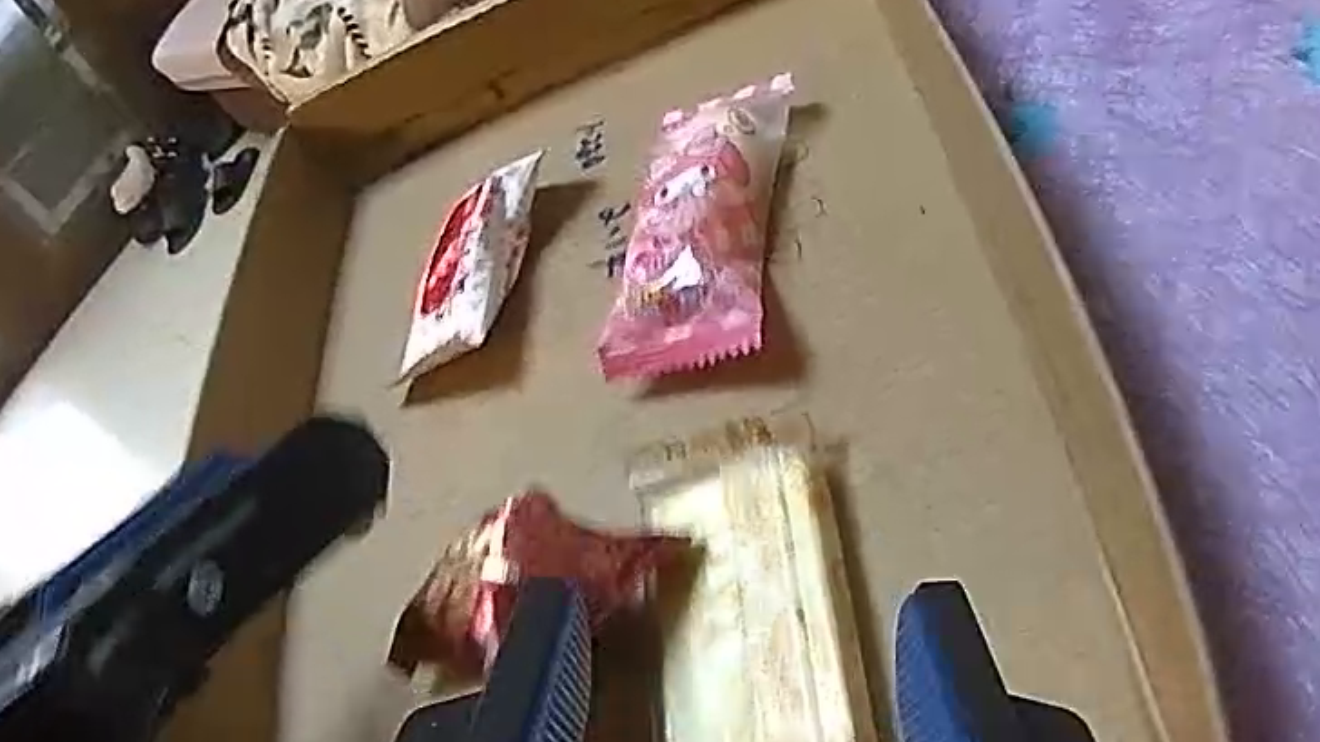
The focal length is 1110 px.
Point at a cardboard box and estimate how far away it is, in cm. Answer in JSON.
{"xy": [936, 349], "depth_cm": 22.9}
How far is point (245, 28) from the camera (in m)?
2.00
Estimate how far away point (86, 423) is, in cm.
222.4
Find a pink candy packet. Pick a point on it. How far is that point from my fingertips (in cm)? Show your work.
Where the fingertips would meet: pixel (742, 625), depth ≈ 12.9 cm
Pink candy packet: pixel (684, 307), depth ≈ 24.1 cm
Ahead = object depth - fingertip depth = 24.1 - 12.9 = 11.2 cm
Right of the fingertips ≈ -1.2 cm
Down from the fingertips ≈ -3.9 cm
Total distance = sqrt(ahead^2 + right^2 + down^2) = sqrt(11.2^2 + (-1.2)^2 + (-3.9)^2) = 11.9 cm
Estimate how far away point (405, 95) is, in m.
0.36
